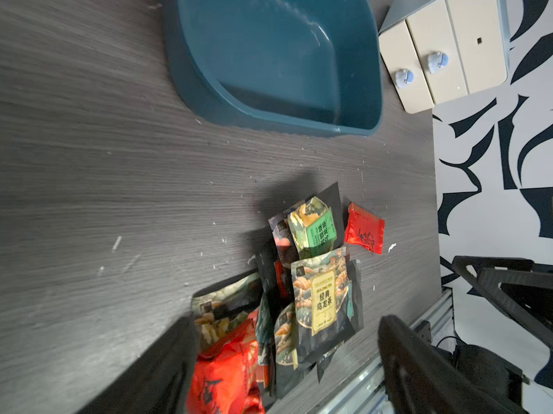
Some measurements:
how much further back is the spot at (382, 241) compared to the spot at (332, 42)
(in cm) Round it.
7cm
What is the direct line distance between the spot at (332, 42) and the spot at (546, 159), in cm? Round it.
60cm
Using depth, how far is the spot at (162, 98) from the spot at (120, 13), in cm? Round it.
6cm
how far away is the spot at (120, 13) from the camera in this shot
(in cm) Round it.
16cm
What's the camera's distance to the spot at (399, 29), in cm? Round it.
38cm
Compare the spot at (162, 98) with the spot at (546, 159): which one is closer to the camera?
the spot at (162, 98)
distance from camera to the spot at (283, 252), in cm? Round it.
22cm
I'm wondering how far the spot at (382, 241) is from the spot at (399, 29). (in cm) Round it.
34cm
